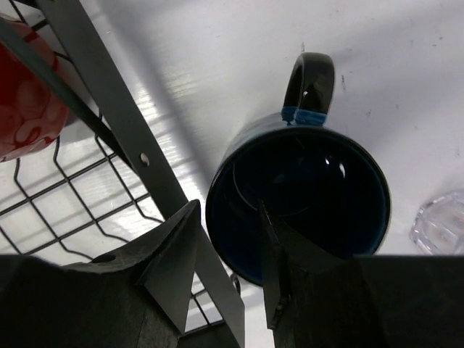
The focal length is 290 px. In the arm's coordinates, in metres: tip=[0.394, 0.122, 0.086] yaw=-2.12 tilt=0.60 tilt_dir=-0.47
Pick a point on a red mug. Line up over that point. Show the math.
Red mug: at (32, 112)
Spot straight below the gripper: (235, 173)
Offset right in the image ≈ -0.111 m
Offset up in the image ≈ 0.048 m
Image right, in the arm's axes = (cos(yaw), sin(yaw)) = (cos(-2.12), sin(-2.12)) = (-0.522, -0.853)
Image up, in the arm's axes = (-sin(yaw), cos(yaw)) = (0.853, -0.522)
Move = offset right × image right + offset up × image up = -0.111 × (-0.522, -0.853) + 0.048 × (0.853, -0.522) = (0.099, 0.070) m
Target = tip + move = (0.394, 0.122) + (0.099, 0.070) = (0.493, 0.192) m
Length of the move = √(0.099² + 0.070²) = 0.121 m
Lined up before the move (within 0.02 m)? 0.121 ≥ 0.02, so no
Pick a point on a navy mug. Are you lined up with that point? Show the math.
Navy mug: at (316, 177)
Spot straight below the gripper: (235, 173)
Offset right in the image ≈ 0.059 m
Offset up in the image ≈ -0.004 m
Image right, in the arm's axes = (cos(yaw), sin(yaw)) = (cos(-2.12), sin(-2.12)) = (-0.522, -0.853)
Image up, in the arm's axes = (-sin(yaw), cos(yaw)) = (0.853, -0.522)
Move = offset right × image right + offset up × image up = 0.059 × (-0.522, -0.853) + (-0.004) × (0.853, -0.522) = (-0.034, -0.048) m
Target = tip + move = (0.394, 0.122) + (-0.034, -0.048) = (0.360, 0.074) m
Length of the move = √((-0.034)² + (-0.048)²) = 0.059 m
Lined up (within 0.02 m)? 0.059 ≥ 0.02, so no
